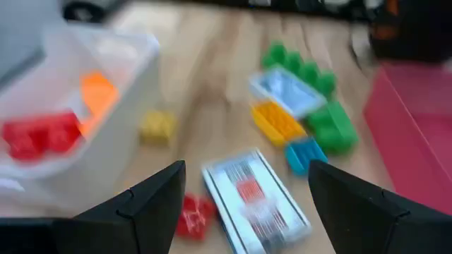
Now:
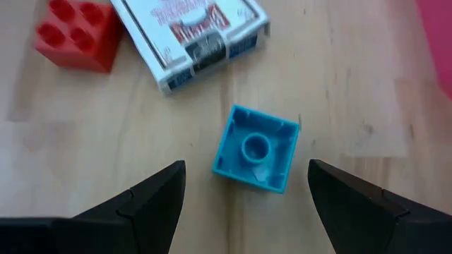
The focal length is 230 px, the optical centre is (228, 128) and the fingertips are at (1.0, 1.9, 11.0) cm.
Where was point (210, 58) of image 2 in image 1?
[276, 251]
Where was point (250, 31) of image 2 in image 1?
[302, 235]
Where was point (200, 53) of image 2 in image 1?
[271, 249]
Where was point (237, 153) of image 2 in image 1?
out of view
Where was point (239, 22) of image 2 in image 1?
[295, 228]
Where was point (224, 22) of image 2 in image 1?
[285, 227]
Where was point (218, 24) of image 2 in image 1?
[282, 228]
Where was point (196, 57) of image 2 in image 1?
[268, 251]
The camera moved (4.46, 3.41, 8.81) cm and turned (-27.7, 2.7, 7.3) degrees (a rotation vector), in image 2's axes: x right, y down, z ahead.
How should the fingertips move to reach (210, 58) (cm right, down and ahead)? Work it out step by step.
In image 1: (276, 251)
Lens distortion: small
Corrected for the turn = (276, 251) rotated by (27.7, -2.7, -7.3) degrees = (267, 124)
Disparity in y = 124 - 58 = 66 px
Pixels from centre = 124 - 128 = -4 px
Depth = (focal length * move down - pixels from centre * move ahead) / disparity = (230 * 3.41 - (-4) * 8.81) / 66 = (784.3 - (-35.24)) / 66 = 819.54 / 66 = 12.4 cm
Right of the camera = (x - centre x) * depth / focal length = (210 - 228) * 12.4 / 230 = -1.0 cm
Down from the camera = (y - centre y) * depth / focal length = (58 - 128) * 12.4 / 230 = -3.8 cm
From the fingertips = (right, down, depth) - fingertips = (-1.0, -3.8, 12.4) - (1.0, 1.9, 11.0) = (-2.0, -5.7, 1.4) cm
Between the fingers? no
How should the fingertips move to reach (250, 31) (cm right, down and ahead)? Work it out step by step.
In image 1: (302, 235)
Lens distortion: small
Corrected for the turn = (302, 235) rotated by (27.7, -2.7, -7.3) degrees = (289, 108)
Disparity in y = 108 - 31 = 77 px
Pixels from centre = 108 - 128 = -20 px
Depth = (focal length * move down - pixels from centre * move ahead) / disparity = (230 * 3.41 - (-20) * 8.81) / 77 = (784.3 - (-176.2)) / 77 = 960.5 / 77 = 12.5 cm
Right of the camera = (x - centre x) * depth / focal length = (250 - 228) * 12.5 / 230 = 1.2 cm
Down from the camera = (y - centre y) * depth / focal length = (31 - 128) * 12.5 / 230 = -5.3 cm
From the fingertips = (right, down, depth) - fingertips = (1.2, -5.3, 12.5) - (1.0, 1.9, 11.0) = (0.2, -7.2, 1.5) cm
Between the fingers? no
